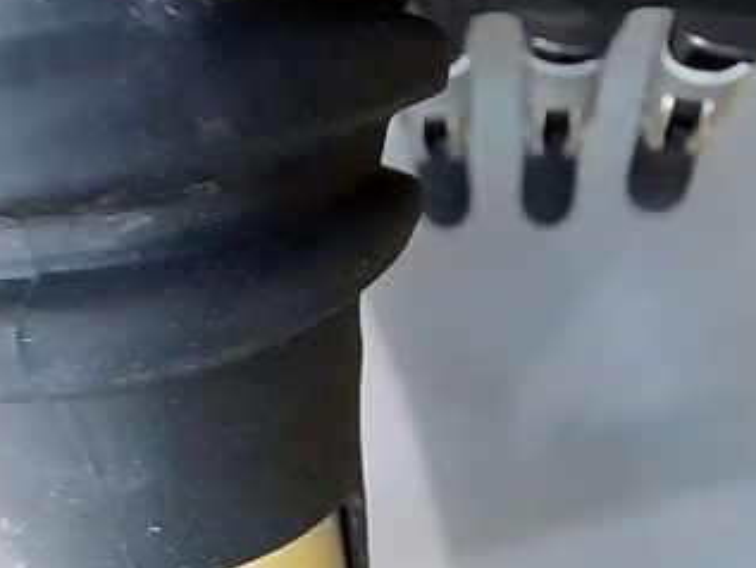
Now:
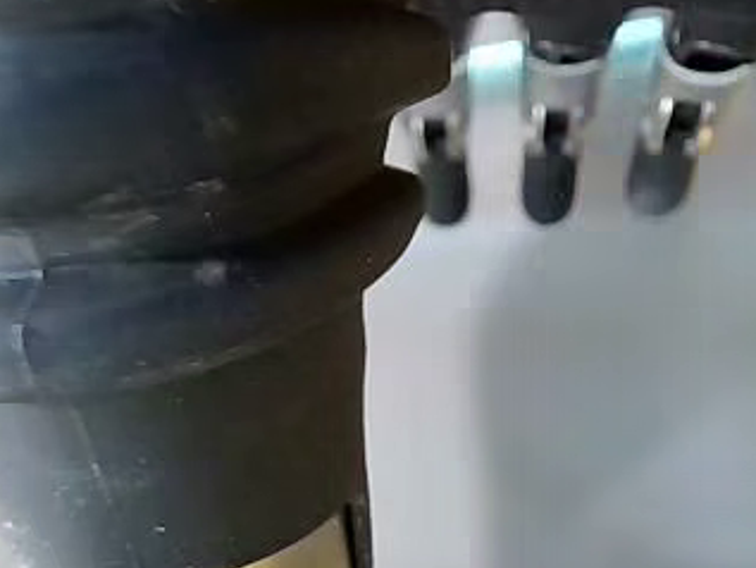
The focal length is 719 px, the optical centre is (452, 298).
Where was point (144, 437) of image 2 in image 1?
on the gripper
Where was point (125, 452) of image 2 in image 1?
on the gripper
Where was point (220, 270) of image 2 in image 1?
on the gripper
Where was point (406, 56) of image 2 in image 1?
on the gripper
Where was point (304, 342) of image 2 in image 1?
on the gripper
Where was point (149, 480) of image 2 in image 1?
on the gripper
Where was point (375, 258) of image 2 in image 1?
on the gripper
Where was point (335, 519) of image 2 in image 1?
on the gripper
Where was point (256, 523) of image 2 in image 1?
on the gripper
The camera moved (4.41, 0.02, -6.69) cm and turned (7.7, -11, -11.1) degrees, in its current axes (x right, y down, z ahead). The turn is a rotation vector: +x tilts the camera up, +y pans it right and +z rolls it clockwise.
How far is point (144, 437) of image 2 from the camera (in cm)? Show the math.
Match in image 1: it moves with the camera, so can't triangulate
Estimated depth ~ 6.7 cm
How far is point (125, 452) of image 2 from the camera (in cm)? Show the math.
Match in image 1: it moves with the camera, so can't triangulate
Estimated depth ~ 6.8 cm
